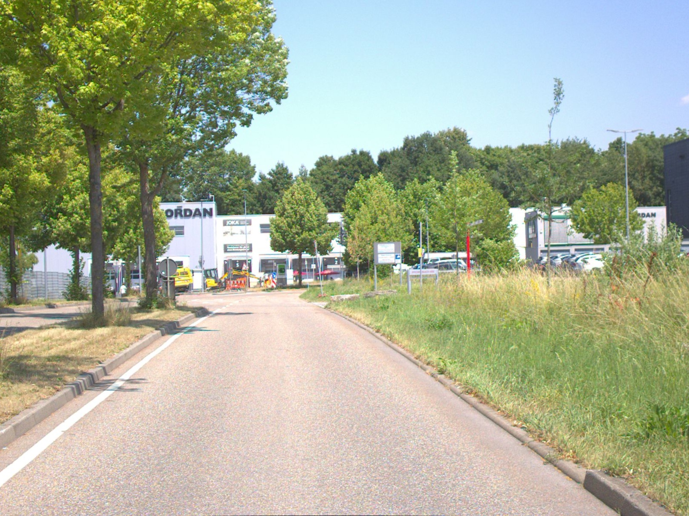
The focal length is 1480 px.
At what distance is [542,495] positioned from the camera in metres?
8.96

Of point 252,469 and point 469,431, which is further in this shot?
point 469,431

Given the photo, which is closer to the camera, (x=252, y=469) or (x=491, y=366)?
(x=252, y=469)

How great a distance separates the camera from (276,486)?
31.3ft

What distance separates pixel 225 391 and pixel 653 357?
496 cm

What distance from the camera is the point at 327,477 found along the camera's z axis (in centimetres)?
979

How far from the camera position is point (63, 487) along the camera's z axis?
9.50 meters

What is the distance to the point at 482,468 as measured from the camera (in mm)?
10140

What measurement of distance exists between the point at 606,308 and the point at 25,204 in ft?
121

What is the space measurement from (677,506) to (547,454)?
312 centimetres

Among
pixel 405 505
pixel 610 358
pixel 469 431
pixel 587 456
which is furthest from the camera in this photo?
pixel 610 358

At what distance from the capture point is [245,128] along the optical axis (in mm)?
40303

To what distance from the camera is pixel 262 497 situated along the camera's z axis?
9.04 meters

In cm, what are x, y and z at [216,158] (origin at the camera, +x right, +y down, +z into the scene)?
(-350, -271, 4038)

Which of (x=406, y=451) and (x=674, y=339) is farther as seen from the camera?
(x=674, y=339)

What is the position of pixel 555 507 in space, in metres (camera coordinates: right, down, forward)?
(1.23, 1.44, 8.60)

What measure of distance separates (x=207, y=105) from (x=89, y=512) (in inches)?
1304

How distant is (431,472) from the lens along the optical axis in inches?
393

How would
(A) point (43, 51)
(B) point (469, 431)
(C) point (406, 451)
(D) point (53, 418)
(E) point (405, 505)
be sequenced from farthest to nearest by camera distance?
(A) point (43, 51)
(D) point (53, 418)
(B) point (469, 431)
(C) point (406, 451)
(E) point (405, 505)

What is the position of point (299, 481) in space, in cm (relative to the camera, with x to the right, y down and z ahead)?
(-29, 144, 956)

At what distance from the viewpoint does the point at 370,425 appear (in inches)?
504

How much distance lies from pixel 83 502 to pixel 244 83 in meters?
30.1

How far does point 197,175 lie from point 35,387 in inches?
1098
